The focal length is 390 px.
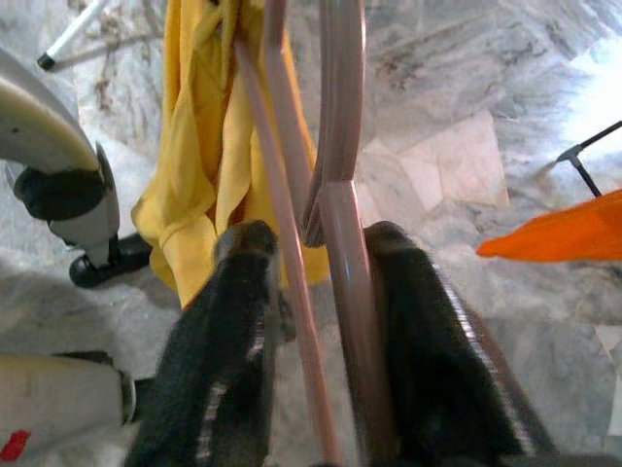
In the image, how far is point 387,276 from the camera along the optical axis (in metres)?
0.075

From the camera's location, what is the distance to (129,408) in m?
0.440

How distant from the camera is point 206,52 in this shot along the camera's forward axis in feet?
0.598

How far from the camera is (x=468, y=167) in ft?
3.528

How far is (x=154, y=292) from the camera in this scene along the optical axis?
0.763 metres

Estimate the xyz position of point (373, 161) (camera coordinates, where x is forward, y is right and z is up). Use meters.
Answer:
(1.008, 0.160, 0.180)

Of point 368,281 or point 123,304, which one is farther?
point 123,304

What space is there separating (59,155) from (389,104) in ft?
2.908

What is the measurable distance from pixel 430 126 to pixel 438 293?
3.661 feet

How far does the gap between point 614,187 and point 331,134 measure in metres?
1.429

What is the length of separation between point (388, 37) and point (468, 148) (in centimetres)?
42.1

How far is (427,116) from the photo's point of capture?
3.628ft

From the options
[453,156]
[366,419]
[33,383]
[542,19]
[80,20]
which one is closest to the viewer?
[366,419]

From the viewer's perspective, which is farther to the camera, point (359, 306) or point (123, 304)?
point (123, 304)

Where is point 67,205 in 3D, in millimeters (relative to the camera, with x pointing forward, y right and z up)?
(435, -271, 29)

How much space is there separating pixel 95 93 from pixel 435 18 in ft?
3.437

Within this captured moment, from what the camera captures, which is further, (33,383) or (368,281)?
(33,383)

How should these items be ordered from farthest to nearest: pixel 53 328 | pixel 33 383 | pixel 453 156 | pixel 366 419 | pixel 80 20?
1. pixel 453 156
2. pixel 80 20
3. pixel 53 328
4. pixel 33 383
5. pixel 366 419

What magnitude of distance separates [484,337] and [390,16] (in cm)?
137.0

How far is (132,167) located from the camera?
84.6 cm

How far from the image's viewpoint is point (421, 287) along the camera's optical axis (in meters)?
0.068

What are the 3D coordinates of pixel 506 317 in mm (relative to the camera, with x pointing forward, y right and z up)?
(939, 468, -206)

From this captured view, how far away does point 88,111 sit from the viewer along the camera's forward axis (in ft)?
2.857
